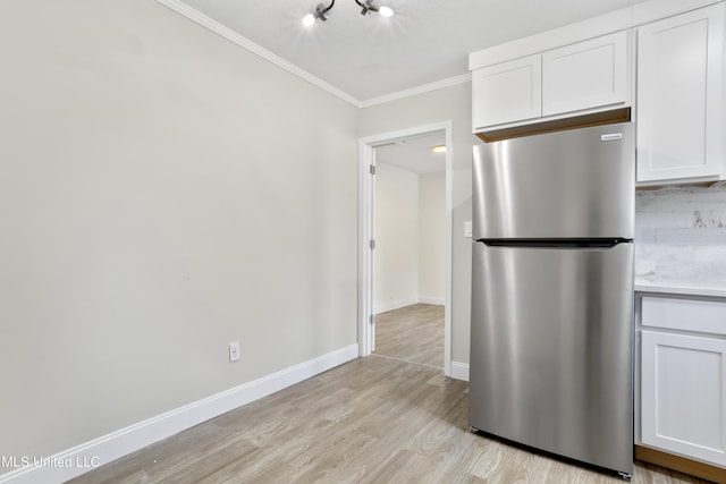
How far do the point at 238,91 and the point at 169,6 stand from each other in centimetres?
56

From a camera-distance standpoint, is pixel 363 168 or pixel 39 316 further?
pixel 363 168

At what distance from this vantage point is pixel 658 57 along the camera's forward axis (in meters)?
1.93

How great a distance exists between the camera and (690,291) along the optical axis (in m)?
1.70

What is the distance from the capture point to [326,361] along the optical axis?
3152 millimetres

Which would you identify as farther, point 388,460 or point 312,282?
point 312,282

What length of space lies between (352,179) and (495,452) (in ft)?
7.94

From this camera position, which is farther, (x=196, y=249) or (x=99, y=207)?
(x=196, y=249)

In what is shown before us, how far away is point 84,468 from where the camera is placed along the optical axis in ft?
5.69

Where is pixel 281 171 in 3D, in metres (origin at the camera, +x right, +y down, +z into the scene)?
(-0.61, -0.53, 2.75)

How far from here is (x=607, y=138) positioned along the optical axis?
5.77ft

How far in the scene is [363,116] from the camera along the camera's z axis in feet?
11.6

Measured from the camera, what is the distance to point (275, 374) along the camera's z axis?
2.70 m

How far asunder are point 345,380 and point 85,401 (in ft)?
5.65

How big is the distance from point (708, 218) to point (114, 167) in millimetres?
3220

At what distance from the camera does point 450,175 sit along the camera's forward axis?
300cm

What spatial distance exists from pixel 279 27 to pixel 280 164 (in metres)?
0.89

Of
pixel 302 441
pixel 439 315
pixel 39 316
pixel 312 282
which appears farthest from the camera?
pixel 439 315

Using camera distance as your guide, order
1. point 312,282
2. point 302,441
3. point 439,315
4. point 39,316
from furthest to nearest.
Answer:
1. point 439,315
2. point 312,282
3. point 302,441
4. point 39,316

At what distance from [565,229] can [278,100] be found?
6.97 feet

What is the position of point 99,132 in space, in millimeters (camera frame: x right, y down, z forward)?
(-1300, -542, 1801)

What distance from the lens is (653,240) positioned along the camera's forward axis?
7.15 feet

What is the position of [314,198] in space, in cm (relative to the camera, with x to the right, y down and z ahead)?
(-40, -36, 304)
